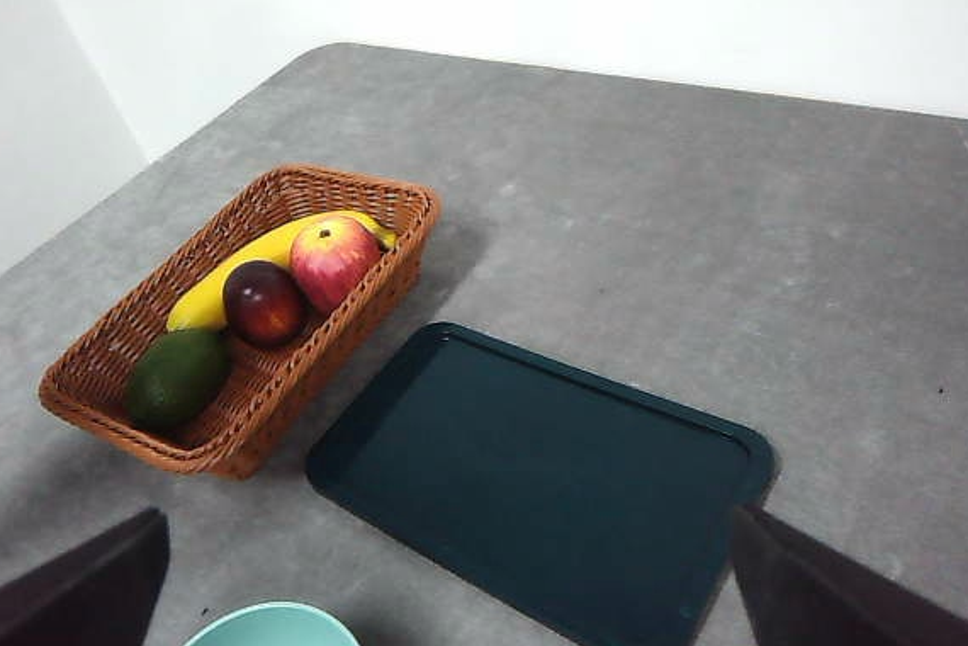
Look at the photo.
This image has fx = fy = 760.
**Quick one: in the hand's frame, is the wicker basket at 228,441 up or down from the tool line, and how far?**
The TCP, moving up or down in the gripper frame to center on the wicker basket at 228,441, needs to go 15.7cm down.

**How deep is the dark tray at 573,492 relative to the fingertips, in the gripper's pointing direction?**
The along-axis distance from the fingertips to the dark tray at 573,492 works out to 30.1cm.

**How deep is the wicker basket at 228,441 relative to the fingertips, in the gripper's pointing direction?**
The along-axis distance from the fingertips to the wicker basket at 228,441 works out to 32.3cm.

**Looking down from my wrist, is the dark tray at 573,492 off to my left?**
no

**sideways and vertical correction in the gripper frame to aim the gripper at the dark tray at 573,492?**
Aligning the claw with the dark tray at 573,492 in gripper coordinates takes 7.6cm right and 18.1cm down.

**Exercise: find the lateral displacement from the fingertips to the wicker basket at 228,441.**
The lateral offset of the wicker basket at 228,441 from the gripper fingertips is 13.8cm left.

